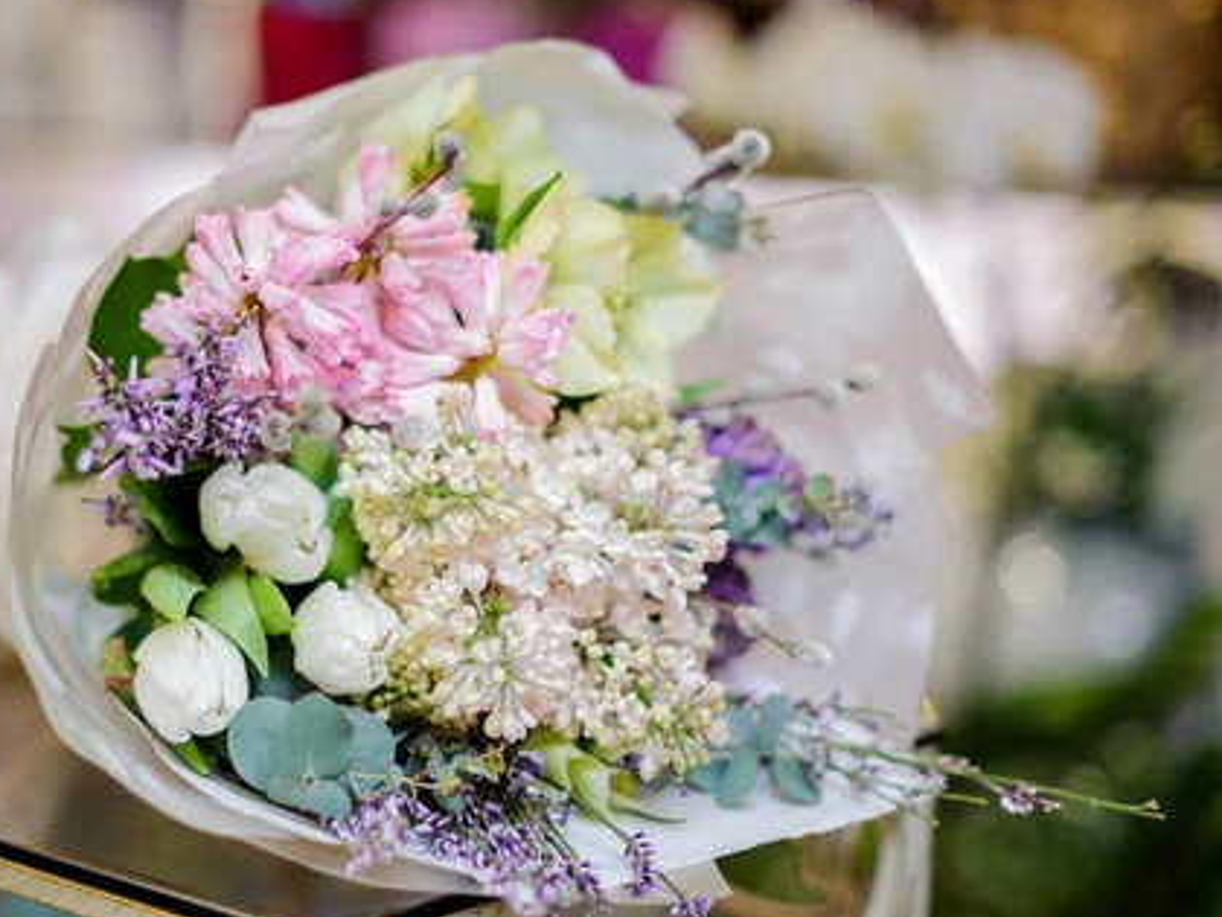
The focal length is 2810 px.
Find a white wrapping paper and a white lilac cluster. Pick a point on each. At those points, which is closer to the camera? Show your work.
White wrapping paper: pixel (760, 333), depth ≈ 104.9 cm
White lilac cluster: pixel (548, 574), depth ≈ 90.4 cm
Comparison: 90.4 < 104.9
Closer: white lilac cluster
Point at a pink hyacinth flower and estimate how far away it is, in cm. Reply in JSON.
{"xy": [266, 301], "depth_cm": 89.7}
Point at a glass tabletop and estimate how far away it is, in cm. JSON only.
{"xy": [36, 804], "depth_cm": 99.0}
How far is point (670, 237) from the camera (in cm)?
99.1
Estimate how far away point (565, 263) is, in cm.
96.5
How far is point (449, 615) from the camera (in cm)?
89.2
